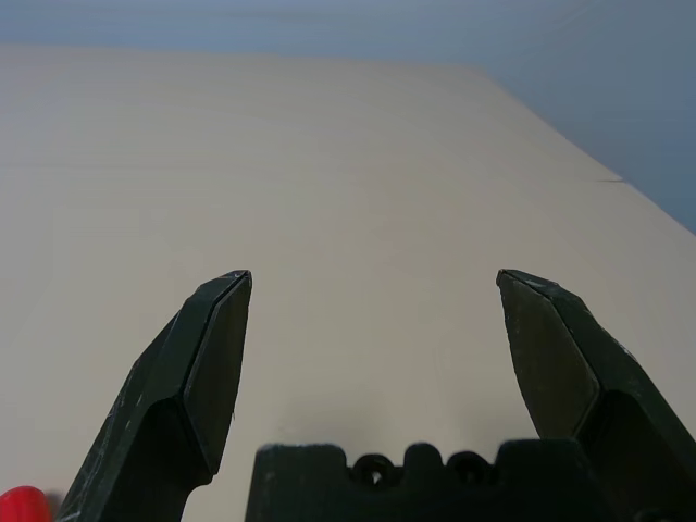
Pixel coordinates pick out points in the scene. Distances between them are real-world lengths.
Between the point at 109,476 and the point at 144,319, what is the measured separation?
0.628ft

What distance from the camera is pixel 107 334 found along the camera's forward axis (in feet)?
0.749

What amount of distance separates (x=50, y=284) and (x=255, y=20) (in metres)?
0.506

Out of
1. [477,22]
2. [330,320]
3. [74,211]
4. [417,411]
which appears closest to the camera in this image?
[417,411]

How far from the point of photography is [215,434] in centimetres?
9.3

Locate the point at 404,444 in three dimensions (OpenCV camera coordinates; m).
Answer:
(0.026, 0.078, 0.181)

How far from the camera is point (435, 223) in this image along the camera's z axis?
339 mm

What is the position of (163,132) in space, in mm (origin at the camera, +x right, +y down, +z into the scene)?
(-196, -142, 471)

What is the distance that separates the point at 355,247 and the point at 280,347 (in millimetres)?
107

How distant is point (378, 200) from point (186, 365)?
0.301 meters

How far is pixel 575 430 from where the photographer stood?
81 millimetres

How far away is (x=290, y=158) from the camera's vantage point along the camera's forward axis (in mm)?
433

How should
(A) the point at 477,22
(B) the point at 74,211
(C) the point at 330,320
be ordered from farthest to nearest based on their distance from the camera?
(A) the point at 477,22 → (B) the point at 74,211 → (C) the point at 330,320

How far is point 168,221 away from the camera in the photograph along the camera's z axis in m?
0.329

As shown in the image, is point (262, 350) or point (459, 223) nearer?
point (262, 350)

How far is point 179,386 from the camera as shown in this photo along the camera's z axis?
77mm

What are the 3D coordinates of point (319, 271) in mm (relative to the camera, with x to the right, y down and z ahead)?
(-15, 7, 281)

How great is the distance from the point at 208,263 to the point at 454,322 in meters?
0.160

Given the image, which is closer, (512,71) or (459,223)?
(459,223)

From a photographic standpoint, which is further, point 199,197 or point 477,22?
point 477,22

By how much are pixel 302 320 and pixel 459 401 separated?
0.306 ft

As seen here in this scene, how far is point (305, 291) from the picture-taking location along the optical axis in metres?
0.263

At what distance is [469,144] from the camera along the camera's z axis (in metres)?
0.485
